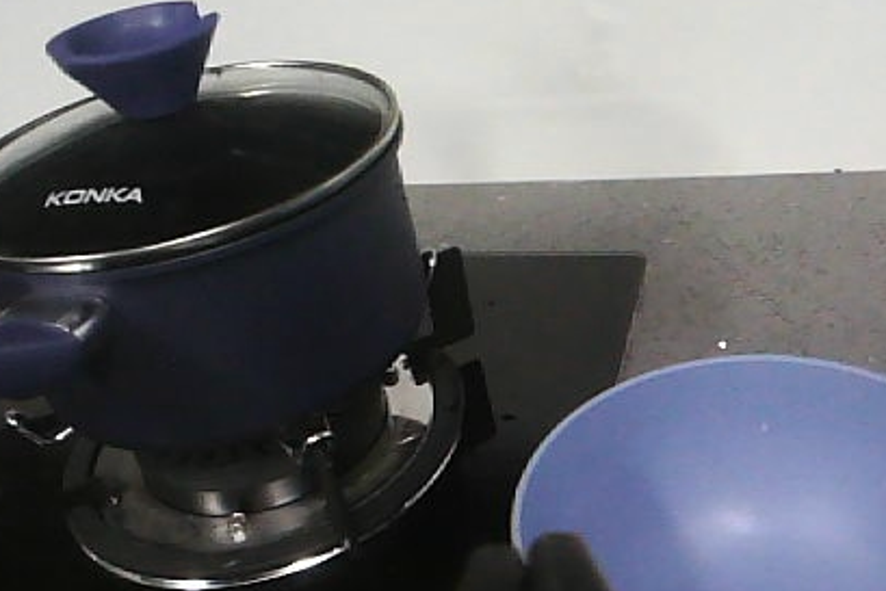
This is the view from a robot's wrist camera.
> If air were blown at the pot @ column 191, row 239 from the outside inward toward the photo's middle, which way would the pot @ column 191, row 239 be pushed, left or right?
right
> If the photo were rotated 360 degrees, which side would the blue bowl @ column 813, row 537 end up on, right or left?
right
